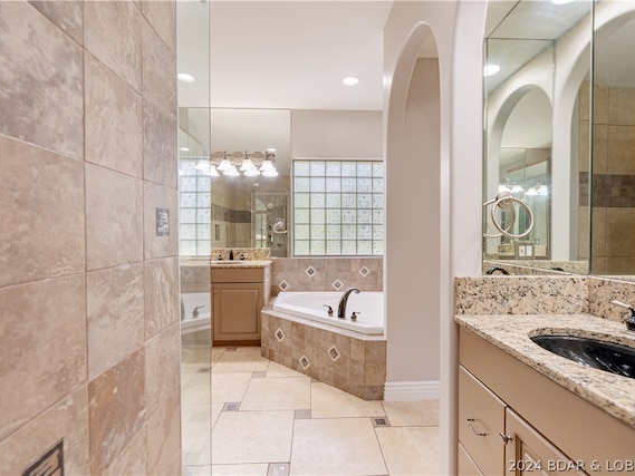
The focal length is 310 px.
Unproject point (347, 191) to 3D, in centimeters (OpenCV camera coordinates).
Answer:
(41, -63, 413)

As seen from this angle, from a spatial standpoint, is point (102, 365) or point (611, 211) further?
point (611, 211)

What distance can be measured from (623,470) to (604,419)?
0.28 ft

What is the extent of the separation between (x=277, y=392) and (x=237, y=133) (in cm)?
310

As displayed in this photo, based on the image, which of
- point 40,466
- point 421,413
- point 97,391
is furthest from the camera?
point 421,413

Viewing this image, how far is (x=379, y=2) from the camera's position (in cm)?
211

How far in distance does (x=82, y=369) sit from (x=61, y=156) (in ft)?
1.44

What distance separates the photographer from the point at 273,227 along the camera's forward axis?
4042mm

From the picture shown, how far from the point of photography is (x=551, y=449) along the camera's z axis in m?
0.76

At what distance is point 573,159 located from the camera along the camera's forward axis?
60.0 inches

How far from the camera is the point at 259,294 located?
3496mm

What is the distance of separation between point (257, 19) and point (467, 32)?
165 cm

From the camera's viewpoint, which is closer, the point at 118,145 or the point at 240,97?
the point at 118,145

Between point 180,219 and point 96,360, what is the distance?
58cm

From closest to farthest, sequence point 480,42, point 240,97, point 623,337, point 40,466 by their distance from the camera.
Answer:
point 40,466 < point 623,337 < point 480,42 < point 240,97

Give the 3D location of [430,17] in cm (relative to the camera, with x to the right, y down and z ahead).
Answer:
(57, -111, 155)

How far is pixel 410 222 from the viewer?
2.36m

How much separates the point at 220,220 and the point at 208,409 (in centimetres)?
276

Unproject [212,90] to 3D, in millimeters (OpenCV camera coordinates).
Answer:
(-1164, -1640, 3462)

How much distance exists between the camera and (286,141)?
13.2ft

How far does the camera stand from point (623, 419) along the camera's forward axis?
574 mm

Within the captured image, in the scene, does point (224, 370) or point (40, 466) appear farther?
point (224, 370)

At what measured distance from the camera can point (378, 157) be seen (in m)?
4.05
